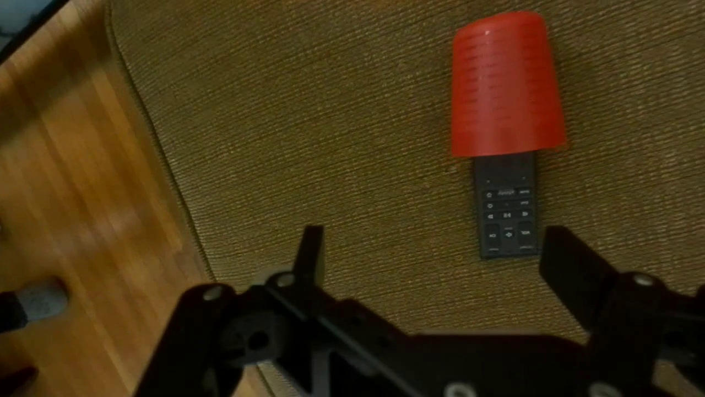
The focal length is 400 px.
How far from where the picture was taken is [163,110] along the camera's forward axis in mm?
376

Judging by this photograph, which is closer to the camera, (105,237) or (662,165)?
(662,165)

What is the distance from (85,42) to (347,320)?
1.054m

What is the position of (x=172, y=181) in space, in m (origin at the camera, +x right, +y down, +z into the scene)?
(-0.181, -0.019, 0.396)

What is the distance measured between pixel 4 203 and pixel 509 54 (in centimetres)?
132.9

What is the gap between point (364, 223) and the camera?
1.175 ft

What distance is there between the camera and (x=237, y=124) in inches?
14.20

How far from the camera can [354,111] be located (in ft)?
1.091

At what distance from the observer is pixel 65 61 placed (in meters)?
0.907

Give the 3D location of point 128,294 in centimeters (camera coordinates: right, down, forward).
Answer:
(-59.8, 24.4, 106.0)

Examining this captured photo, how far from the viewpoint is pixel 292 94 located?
341 millimetres

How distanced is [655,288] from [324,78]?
274 mm

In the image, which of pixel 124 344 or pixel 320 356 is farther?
pixel 124 344

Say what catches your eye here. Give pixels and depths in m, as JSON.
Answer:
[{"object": "red cup", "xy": [505, 90], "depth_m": 0.252}, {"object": "remote", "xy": [506, 206], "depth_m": 0.312}, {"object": "sofa seat", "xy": [309, 143], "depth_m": 0.349}]

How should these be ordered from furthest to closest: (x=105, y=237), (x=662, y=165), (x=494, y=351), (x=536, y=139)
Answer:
(x=105, y=237)
(x=662, y=165)
(x=536, y=139)
(x=494, y=351)

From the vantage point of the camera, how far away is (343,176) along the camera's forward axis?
35.0 centimetres

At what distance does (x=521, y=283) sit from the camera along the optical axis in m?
0.343

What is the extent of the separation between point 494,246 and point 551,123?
0.112 m
